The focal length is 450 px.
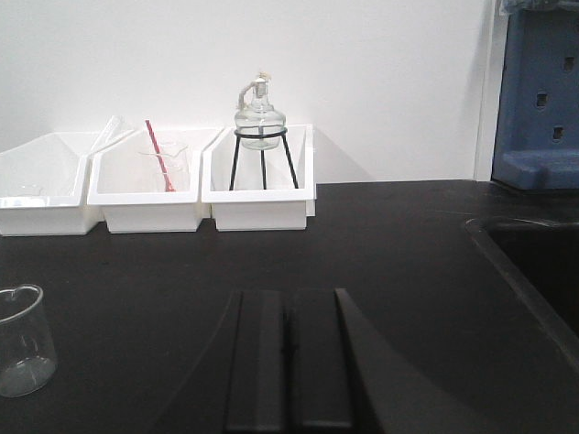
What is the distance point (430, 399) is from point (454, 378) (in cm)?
32.6

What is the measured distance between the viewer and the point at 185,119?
0.807 m

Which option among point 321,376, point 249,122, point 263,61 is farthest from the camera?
point 263,61

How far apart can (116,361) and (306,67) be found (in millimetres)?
556

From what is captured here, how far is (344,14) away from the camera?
0.729 metres

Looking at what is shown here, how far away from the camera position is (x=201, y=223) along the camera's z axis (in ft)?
2.231

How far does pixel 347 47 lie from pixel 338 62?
0.028 metres

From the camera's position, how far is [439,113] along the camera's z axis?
785 mm

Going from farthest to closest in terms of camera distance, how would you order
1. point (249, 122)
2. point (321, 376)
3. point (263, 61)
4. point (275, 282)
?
point (263, 61)
point (249, 122)
point (275, 282)
point (321, 376)

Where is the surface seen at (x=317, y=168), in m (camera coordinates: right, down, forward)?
(0.052, -0.091, 0.834)

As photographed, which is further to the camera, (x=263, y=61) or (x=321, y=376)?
(x=263, y=61)

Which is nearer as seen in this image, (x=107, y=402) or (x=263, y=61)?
(x=107, y=402)

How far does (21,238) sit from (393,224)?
1.763ft

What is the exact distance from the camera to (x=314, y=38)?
746mm

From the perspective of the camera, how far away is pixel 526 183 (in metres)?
0.711

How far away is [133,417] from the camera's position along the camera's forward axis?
34.3 centimetres

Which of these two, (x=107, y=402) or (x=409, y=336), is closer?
(x=107, y=402)

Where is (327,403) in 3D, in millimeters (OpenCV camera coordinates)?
(6, 31, 77)

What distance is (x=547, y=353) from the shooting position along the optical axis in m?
0.385

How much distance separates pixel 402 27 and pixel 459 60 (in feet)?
0.363

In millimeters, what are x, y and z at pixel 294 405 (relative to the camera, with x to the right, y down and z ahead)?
(1, 31, 76)

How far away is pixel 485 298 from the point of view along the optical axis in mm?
467

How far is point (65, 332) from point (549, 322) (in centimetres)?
45.7
